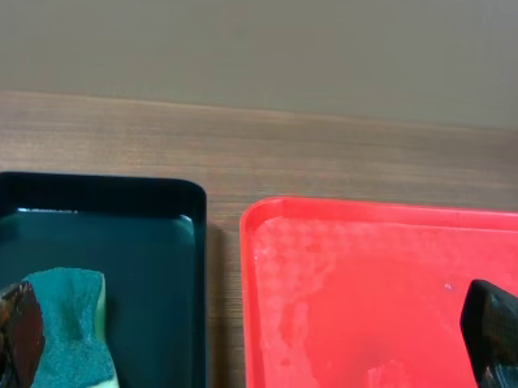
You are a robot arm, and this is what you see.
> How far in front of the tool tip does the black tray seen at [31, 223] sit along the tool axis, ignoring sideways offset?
approx. 21.7 centimetres
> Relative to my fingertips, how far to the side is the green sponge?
left: 9.3 centimetres
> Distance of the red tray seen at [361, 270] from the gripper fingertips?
approx. 27.9 centimetres
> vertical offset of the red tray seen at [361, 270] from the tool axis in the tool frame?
down: 16.9 centimetres
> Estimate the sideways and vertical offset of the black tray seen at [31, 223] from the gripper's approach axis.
left: 18.4 centimetres, down: 13.3 centimetres
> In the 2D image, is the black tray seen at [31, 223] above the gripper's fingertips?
yes
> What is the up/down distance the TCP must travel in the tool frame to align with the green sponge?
down: 12.4 centimetres
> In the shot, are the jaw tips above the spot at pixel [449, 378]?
yes
